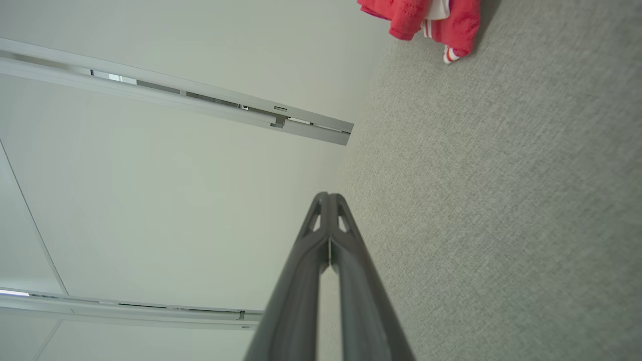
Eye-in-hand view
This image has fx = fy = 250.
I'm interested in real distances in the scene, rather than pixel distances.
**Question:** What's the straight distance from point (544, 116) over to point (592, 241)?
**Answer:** approx 6.4 centimetres

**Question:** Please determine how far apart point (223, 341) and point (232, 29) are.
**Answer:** Around 110.4 centimetres, point to point.

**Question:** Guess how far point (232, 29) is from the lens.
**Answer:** That's 53.3 centimetres.

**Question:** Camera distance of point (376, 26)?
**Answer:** Somewhere near 57.7 centimetres.

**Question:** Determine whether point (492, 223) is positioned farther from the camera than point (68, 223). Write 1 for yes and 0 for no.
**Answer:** 0

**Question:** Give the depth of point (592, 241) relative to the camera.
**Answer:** Around 10.0 centimetres.

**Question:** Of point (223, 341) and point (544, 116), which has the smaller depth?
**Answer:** Point (544, 116) is nearer the lens.

